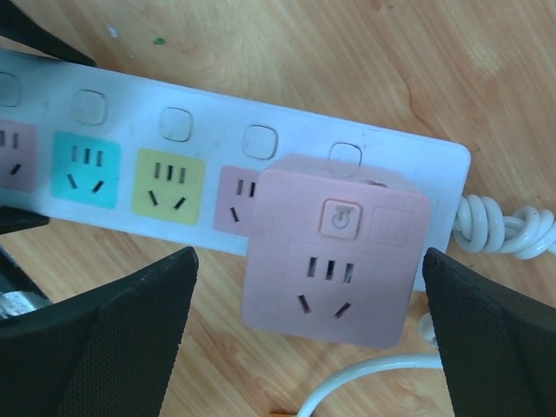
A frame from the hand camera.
### To grab the pink plug from the side while staying clear of the white power strip, approach from its right or left side, camera's view?
Right.

### Is it wrong to say the white power strip isn't to the right of the pink plug?
No.

### Which of the white power strip or the pink plug leaves more empty space between itself and the top of the image?
The pink plug.

